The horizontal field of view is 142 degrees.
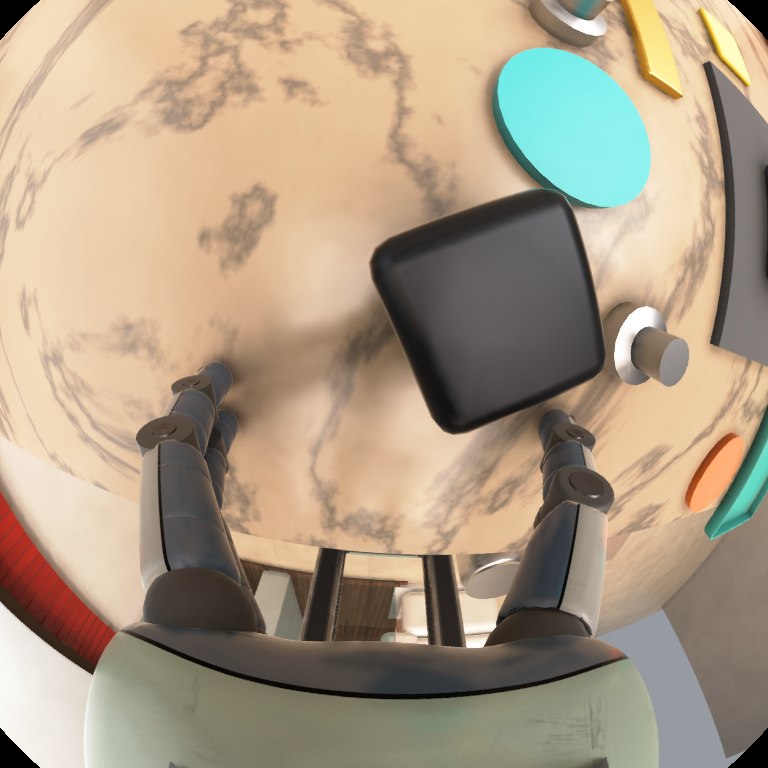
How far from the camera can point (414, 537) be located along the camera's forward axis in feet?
0.525

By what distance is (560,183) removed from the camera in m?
0.085

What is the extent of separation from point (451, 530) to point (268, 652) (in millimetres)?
150

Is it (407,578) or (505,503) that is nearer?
(505,503)

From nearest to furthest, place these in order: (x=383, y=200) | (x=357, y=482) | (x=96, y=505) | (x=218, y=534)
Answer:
(x=218, y=534) < (x=383, y=200) < (x=357, y=482) < (x=96, y=505)

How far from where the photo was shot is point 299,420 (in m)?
0.133

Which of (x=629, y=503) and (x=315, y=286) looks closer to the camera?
(x=315, y=286)

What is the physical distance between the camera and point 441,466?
0.460 feet

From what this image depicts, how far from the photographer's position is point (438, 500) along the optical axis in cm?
14.9

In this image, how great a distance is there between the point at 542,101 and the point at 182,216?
15.2 cm

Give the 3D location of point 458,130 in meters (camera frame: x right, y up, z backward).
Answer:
(0.028, 0.094, -0.086)

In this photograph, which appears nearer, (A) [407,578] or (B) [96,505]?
(B) [96,505]

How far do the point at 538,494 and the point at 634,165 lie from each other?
0.169m

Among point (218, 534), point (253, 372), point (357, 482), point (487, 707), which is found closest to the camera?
point (487, 707)

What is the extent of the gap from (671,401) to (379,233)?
0.181 metres

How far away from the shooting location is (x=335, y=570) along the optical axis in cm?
80.1

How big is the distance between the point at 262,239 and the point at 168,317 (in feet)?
0.191

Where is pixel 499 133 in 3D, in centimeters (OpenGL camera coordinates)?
(4.4, 9.5, -8.5)

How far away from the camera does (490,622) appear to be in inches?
48.90

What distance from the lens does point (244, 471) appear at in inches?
5.73

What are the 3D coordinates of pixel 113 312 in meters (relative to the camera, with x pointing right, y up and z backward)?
(-0.139, 0.037, -0.114)

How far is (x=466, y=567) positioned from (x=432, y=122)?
1.244 metres

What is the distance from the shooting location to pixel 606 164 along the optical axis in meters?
0.079
